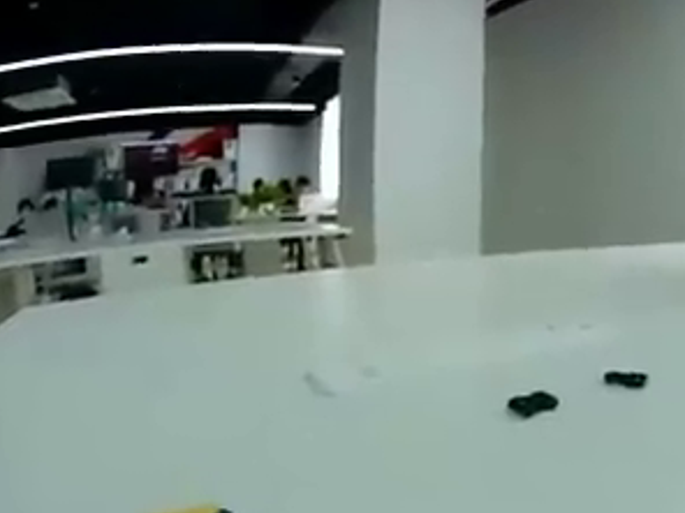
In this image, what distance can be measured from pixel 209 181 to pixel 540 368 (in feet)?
13.959

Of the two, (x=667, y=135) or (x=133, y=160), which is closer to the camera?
(x=667, y=135)

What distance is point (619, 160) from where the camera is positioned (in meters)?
2.471

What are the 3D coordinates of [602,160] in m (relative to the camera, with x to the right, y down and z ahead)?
(1.524, -0.604, 2.591)

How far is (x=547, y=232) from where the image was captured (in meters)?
3.082

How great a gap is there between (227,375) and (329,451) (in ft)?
0.522

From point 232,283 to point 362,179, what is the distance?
198.0 cm

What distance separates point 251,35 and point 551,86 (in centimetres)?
293.3

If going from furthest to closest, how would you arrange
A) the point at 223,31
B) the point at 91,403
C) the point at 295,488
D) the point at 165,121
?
1. the point at 165,121
2. the point at 223,31
3. the point at 91,403
4. the point at 295,488

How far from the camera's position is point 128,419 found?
31.9cm

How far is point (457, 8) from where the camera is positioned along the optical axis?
254.7 cm

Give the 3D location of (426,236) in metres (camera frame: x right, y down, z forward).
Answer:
(0.473, -0.110, 2.720)

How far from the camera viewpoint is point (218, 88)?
5.525 meters

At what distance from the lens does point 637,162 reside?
92.68 inches

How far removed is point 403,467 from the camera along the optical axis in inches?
9.46

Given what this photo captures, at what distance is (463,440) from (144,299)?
62.5 centimetres

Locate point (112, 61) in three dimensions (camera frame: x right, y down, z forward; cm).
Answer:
(-253.3, -195.5, 439.6)

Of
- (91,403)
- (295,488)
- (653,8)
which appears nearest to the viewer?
(295,488)

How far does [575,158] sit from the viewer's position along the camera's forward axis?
2799 mm

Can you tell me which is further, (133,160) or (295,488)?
(133,160)

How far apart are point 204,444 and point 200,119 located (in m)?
5.814

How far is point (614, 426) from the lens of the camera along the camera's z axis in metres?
0.249
